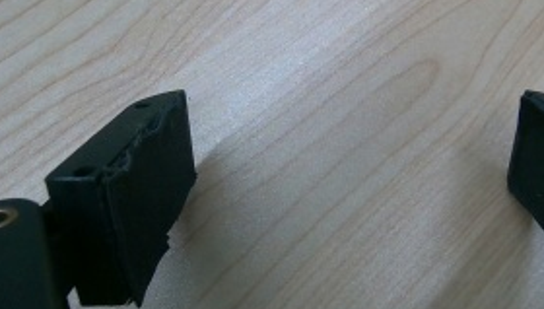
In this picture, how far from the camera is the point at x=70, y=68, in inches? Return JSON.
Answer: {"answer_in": 4.8}
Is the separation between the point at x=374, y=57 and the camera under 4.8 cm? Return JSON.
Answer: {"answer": false}
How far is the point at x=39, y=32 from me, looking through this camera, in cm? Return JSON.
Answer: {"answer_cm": 12.8}
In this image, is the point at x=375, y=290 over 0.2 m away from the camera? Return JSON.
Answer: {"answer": false}
